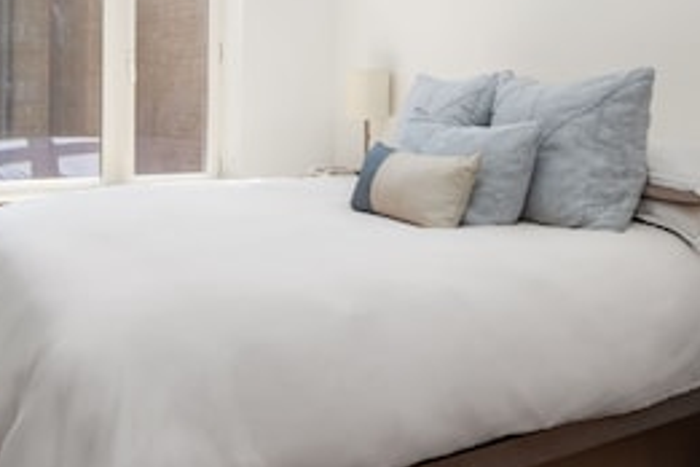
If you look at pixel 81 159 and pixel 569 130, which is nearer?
pixel 569 130

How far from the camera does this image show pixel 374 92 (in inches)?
150

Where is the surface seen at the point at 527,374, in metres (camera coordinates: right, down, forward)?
(0.36, 0.28, 1.79)

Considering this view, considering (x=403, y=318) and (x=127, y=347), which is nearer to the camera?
(x=127, y=347)

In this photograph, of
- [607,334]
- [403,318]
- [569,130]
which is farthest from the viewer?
[569,130]

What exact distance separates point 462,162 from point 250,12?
217cm

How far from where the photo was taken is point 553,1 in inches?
121

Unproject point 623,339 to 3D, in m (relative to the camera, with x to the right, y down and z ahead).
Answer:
(0.62, 0.23, 1.97)

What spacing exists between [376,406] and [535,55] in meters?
2.03

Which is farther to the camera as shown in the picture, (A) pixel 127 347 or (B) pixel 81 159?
(B) pixel 81 159

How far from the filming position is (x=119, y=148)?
4085mm

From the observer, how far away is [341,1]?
4.25 metres

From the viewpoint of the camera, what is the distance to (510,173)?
235cm

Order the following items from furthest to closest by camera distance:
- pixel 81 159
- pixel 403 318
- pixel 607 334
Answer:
pixel 81 159 → pixel 607 334 → pixel 403 318

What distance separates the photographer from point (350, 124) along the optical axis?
4324 mm

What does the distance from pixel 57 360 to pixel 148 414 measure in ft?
0.64

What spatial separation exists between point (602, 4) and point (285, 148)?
195 centimetres

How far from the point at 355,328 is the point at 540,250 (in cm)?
65

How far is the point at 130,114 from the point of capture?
407cm

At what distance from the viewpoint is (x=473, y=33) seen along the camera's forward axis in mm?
3451

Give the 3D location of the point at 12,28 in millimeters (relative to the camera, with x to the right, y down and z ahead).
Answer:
(-1622, -982, 3712)

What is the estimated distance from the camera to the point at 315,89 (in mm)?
4371

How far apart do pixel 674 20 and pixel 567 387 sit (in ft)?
4.75
